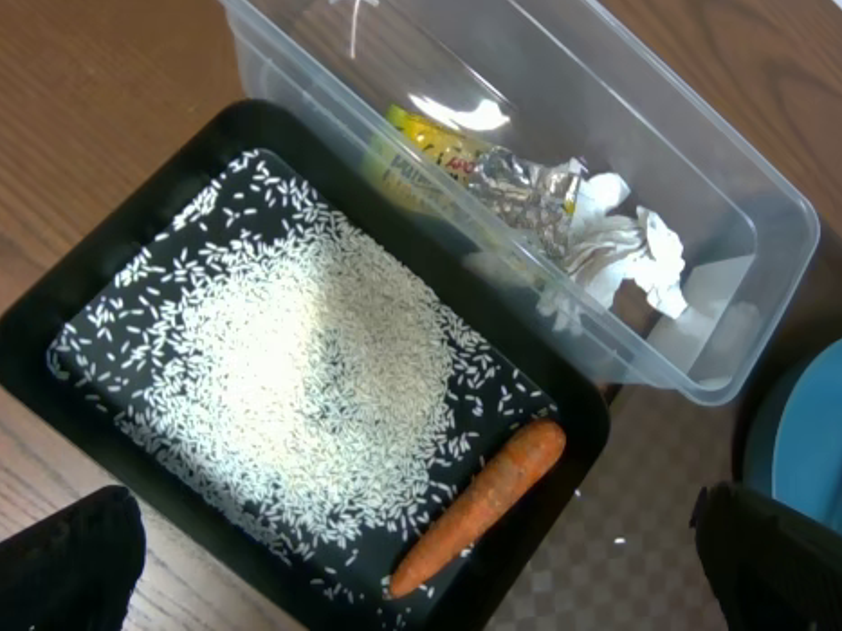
For alignment with the black tray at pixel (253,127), how much vertical motion in the tool frame does the gripper need? Tell me briefly.
Answer: Should be 0.020 m up.
Which way should the end effector shift to line up with the carrot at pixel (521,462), left or right? Tell me briefly.
Answer: It's right for the carrot.
What direction, left or right, puts the gripper in line with the black tray? Tell me briefly.
Answer: left
In the direction the fingers point, how far is the pale blue bowl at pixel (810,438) ahead of the jaws? Tell me briefly.
Answer: Around 0.246 m forward.
Relative to the TCP, is the pale blue bowl off to the right?
Answer: yep
